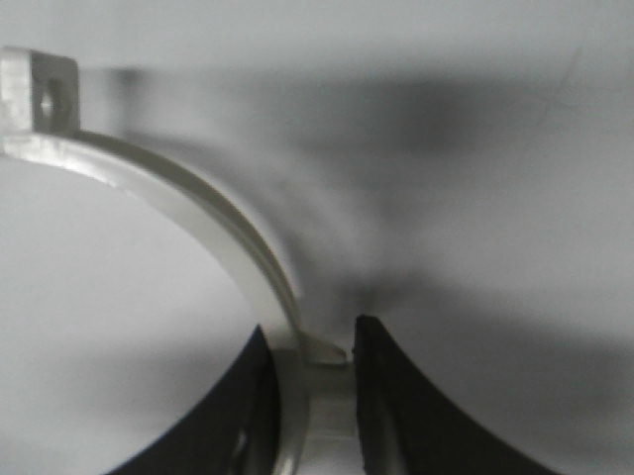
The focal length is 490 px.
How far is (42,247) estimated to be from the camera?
0.446 ft

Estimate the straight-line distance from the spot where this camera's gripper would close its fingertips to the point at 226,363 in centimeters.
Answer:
3.7

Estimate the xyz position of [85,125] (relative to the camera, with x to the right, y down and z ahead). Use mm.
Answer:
(-59, -26, 128)

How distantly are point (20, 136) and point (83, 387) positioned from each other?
0.264 ft

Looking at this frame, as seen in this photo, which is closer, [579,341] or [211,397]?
[211,397]

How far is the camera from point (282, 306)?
3.92 inches

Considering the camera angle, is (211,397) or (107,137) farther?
(107,137)

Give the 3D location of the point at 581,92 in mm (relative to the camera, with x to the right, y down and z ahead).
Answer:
(69, -35, 127)

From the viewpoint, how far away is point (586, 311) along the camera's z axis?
13.6 centimetres

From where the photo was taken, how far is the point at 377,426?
72 mm

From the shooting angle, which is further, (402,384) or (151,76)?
(151,76)

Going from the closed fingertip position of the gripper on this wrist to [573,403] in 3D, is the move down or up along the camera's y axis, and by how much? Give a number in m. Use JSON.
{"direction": "down", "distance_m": 0.019}

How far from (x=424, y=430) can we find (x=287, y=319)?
38 millimetres

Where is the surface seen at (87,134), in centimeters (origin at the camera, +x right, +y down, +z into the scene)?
(-4.7, -1.9, 10.2)

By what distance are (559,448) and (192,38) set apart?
153 millimetres

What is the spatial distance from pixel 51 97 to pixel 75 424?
0.097m

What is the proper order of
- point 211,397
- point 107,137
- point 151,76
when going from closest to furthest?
point 211,397 → point 107,137 → point 151,76

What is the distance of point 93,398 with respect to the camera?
14.3 cm

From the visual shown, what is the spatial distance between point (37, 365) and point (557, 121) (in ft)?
0.521

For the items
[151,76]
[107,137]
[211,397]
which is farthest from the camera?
[151,76]

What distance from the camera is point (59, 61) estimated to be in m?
0.101

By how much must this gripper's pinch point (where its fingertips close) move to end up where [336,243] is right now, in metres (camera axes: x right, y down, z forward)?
(0.003, -0.027, 0.017)

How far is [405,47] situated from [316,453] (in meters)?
0.114

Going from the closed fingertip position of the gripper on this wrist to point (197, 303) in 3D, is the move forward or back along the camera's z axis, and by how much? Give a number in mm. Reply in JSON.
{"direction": "forward", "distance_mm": 20}

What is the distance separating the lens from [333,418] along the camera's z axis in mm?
105

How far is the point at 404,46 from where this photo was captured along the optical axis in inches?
4.93

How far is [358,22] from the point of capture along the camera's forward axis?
0.124 meters
